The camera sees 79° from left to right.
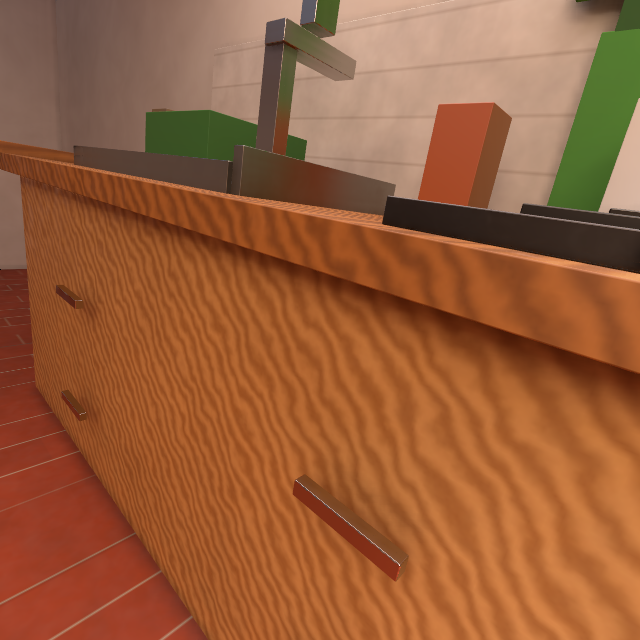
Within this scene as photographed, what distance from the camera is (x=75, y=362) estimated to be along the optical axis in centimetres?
126.1

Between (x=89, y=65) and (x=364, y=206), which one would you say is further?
(x=89, y=65)

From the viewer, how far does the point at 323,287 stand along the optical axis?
50.2 cm

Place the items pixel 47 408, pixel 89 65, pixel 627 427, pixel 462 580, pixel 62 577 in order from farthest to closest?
pixel 89 65 → pixel 47 408 → pixel 62 577 → pixel 462 580 → pixel 627 427

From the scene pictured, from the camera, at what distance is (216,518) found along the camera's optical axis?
0.767m

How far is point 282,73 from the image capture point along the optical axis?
2.588ft

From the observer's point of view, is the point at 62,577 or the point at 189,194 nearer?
the point at 189,194

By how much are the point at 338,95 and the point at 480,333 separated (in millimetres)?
1210

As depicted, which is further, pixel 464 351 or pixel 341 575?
pixel 341 575

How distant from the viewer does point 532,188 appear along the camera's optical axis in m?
0.955

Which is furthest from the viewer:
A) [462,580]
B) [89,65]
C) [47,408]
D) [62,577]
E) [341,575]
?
[89,65]

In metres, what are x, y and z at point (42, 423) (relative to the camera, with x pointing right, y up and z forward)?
(-1.057, -0.394, 1.466)

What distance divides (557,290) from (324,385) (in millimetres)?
313

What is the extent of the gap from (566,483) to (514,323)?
0.522 ft

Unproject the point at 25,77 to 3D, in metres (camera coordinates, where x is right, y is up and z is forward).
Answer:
(-2.269, 1.869, 2.967)

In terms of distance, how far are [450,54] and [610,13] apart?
13.93 inches

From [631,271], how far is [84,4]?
11.787 feet

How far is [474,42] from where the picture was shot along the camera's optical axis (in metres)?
1.001

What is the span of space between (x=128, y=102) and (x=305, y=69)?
1.541 m

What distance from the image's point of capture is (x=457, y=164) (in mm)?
818

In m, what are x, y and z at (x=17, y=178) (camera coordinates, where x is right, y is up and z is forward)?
(-2.450, 1.146, 3.119)

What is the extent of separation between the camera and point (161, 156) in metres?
0.889

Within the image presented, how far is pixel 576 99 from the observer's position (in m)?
0.875
